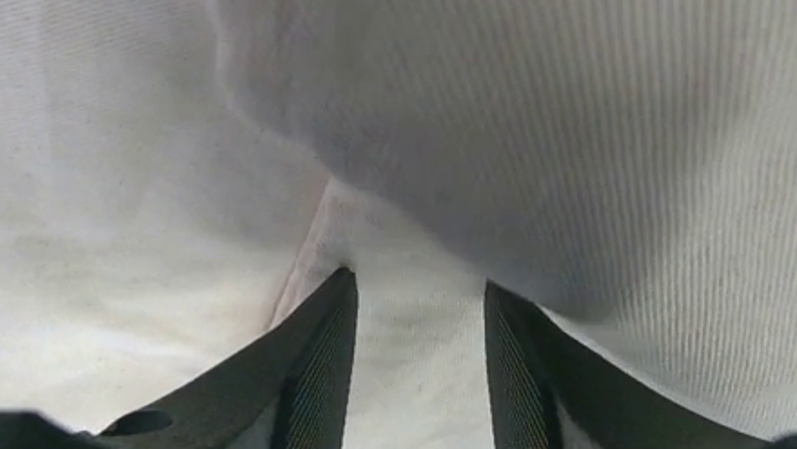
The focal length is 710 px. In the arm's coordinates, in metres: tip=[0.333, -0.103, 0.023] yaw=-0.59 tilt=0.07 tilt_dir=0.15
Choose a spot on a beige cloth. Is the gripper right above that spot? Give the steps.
Beige cloth: at (619, 29)
Spot straight below the gripper: (418, 288)
Error right in the picture ~ 0.031 m
Error up in the picture ~ 0.062 m
Picture right, in the arm's axes = (cos(yaw), sin(yaw)) = (cos(-0.59), sin(-0.59)) = (0.831, -0.556)
Picture up, in the arm's axes = (-sin(yaw), cos(yaw)) = (0.556, 0.831)
Move = error right * picture right + error up * picture up = 0.031 * (0.831, -0.556) + 0.062 * (0.556, 0.831) = (0.060, 0.034) m
Target = tip + move = (0.333, -0.103) + (0.060, 0.034) = (0.393, -0.069) m
Distance to move = sqrt(0.060**2 + 0.034**2) = 0.069 m
Lined up (within 0.02 m)? 0.069 >= 0.02, so no
